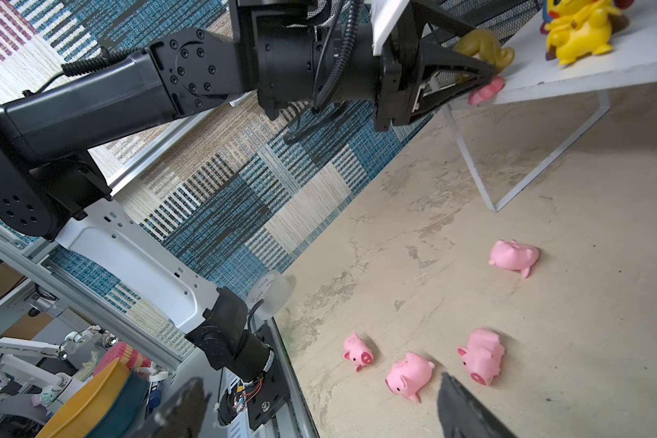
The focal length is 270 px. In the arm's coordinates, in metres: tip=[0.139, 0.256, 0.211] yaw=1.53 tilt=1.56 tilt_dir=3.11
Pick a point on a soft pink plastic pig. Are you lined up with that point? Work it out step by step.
Soft pink plastic pig: at (408, 378)
Where the gripper would land if lowered vertically: below the image
Error right in the image ≈ -0.020 m
Error up in the image ≈ 0.119 m
Image right, in the arm's axes = (cos(yaw), sin(yaw)) = (cos(1.53), sin(1.53)) = (0.041, 0.999)
Image up, in the arm's axes = (-sin(yaw), cos(yaw)) = (-0.999, 0.041)
Move = error right × image right + error up × image up = -0.020 × (0.041, 0.999) + 0.119 × (-0.999, 0.041) = (-0.120, -0.015) m
Target = tip + move = (0.139, 0.256) + (-0.120, -0.015) = (0.019, 0.241) m
Distance to move = √((-0.120)² + (-0.015)²) = 0.121 m
Lined up (within 0.02 m)? 0.121 ≥ 0.02, so no
